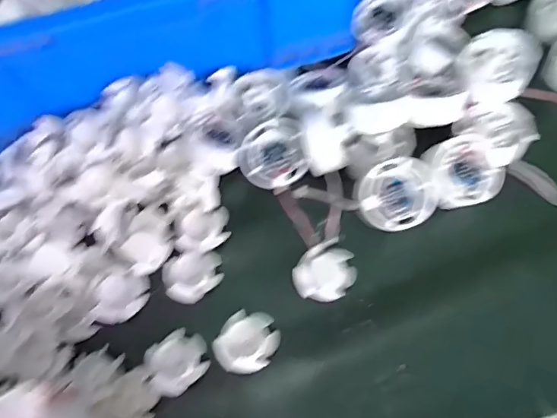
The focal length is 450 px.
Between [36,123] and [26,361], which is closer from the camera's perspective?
[26,361]

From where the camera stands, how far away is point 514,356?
13.07 inches

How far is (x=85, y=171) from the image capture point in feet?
1.223

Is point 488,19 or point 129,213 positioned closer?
point 129,213

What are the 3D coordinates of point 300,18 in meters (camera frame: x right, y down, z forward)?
(0.020, -0.174, 0.412)

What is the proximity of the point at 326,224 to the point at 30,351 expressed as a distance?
242 mm

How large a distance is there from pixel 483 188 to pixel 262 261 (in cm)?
20.2

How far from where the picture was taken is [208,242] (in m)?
0.365

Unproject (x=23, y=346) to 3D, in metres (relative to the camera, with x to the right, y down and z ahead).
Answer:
(-0.185, 0.099, 0.326)

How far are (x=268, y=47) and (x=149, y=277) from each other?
23.7 cm

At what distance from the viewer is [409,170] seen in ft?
1.161

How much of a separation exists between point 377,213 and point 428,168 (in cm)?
5.4

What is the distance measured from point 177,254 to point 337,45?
0.834ft

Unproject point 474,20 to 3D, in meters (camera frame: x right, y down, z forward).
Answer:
(0.204, -0.197, 0.469)

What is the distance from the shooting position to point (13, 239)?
1.194 ft

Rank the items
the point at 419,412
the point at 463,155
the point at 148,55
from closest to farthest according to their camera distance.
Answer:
the point at 419,412 → the point at 463,155 → the point at 148,55

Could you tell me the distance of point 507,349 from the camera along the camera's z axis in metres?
0.337

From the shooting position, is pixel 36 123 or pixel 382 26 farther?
pixel 382 26

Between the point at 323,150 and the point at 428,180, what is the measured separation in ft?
0.286

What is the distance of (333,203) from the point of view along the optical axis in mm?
380

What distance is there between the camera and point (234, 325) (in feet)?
1.107

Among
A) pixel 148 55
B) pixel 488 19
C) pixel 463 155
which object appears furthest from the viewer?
pixel 488 19

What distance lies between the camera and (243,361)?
32.6 cm
